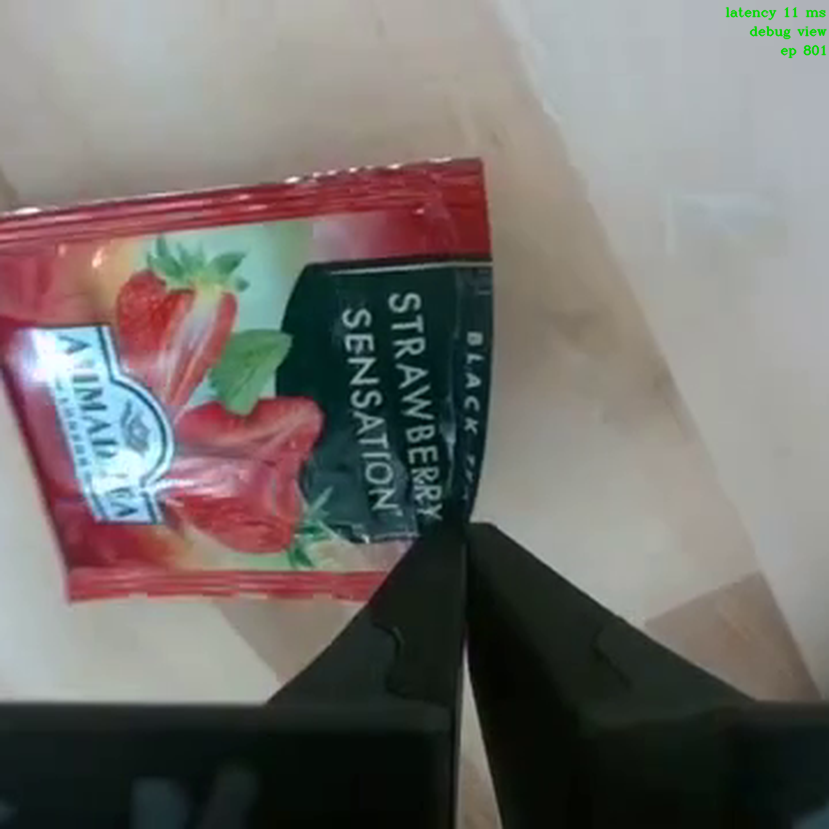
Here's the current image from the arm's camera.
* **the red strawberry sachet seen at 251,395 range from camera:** 105 millimeters.
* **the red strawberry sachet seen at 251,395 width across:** 68 millimeters.
